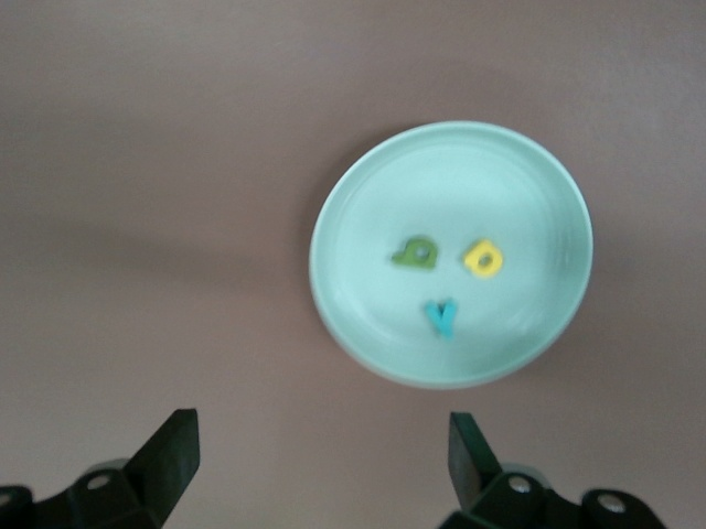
distance the spot at (671, 358) to the green plate at pixel (519, 187): 0.203 metres
distance the spot at (206, 248) to the spot at (622, 173): 0.313 metres
distance the spot at (510, 498) to the spot at (501, 365): 0.253 metres
distance the spot at (308, 251) to the spot at (1, 165): 0.239 metres
measured depth of the green plate at pixel (519, 187): 0.299 metres
the spot at (671, 358) distance from viewpoint: 0.350 metres
the spot at (510, 498) z-depth: 0.099 metres
